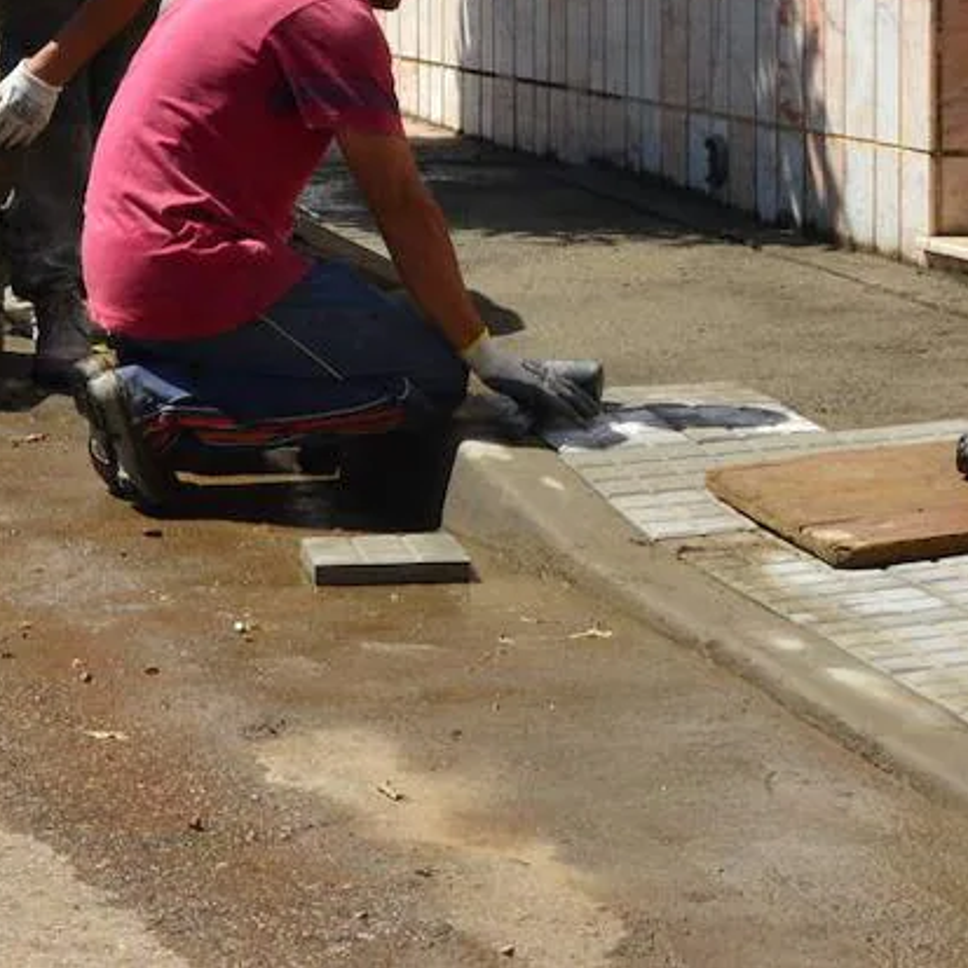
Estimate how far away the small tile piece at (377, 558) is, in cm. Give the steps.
Opposite edges: (302, 561), (470, 556)
Actual span ≈ 29.1 cm
Span in the image = √((470 - 302)² + (561 - 556)²) = 168 px
Focal length ≈ 3410 px
Depth = focal length × actual span / span in the image = 3410 × 29.1 / 168 = 590.7 cm
